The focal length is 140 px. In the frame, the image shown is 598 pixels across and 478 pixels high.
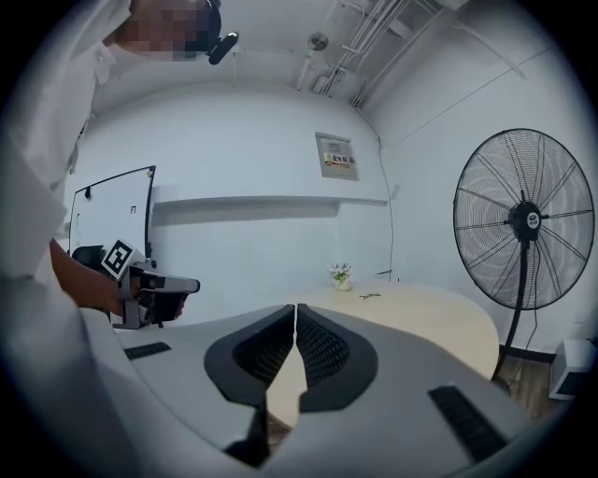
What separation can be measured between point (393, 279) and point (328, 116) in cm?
220.0

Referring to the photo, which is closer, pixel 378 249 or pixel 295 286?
pixel 295 286

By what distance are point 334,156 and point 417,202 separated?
105.4cm

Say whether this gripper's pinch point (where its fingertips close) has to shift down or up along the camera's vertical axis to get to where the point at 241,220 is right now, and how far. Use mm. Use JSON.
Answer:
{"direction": "up", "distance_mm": 188}

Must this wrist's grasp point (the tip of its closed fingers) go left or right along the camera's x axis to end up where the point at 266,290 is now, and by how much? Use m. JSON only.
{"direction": "left", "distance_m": 0.283}

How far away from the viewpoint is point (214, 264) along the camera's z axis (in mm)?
1091

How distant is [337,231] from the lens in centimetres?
147.2

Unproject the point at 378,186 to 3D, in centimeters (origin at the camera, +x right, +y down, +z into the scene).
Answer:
(96.6, -60.4, 153.6)

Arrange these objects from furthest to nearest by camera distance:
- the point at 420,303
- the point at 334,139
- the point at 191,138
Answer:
the point at 334,139 → the point at 191,138 → the point at 420,303

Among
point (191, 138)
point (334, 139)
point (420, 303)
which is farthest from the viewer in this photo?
point (334, 139)

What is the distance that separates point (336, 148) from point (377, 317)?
1.676 metres

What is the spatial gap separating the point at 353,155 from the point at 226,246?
5.624 feet

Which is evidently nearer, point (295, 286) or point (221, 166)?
point (221, 166)

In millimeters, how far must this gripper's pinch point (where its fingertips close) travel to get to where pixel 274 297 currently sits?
1233

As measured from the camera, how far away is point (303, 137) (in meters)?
1.308

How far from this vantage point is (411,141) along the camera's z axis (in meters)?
1.176

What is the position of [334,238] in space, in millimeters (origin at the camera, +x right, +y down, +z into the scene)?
(364, 27, 1456)

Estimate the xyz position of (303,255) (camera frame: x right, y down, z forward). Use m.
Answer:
(0.037, 0.185, 1.336)

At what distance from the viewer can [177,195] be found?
909 millimetres

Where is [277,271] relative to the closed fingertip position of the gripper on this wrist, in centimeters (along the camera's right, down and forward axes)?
(-18.5, 26.6, 114.1)

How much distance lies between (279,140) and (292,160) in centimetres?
25.6

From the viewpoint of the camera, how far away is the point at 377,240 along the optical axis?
4.946 ft

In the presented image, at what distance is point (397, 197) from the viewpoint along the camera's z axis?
151.8 cm

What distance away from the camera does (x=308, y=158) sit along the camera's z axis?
129.3 centimetres

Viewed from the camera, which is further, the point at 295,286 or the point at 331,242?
the point at 331,242

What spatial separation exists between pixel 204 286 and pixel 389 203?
2.211 m

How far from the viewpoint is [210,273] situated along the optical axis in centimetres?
107.2
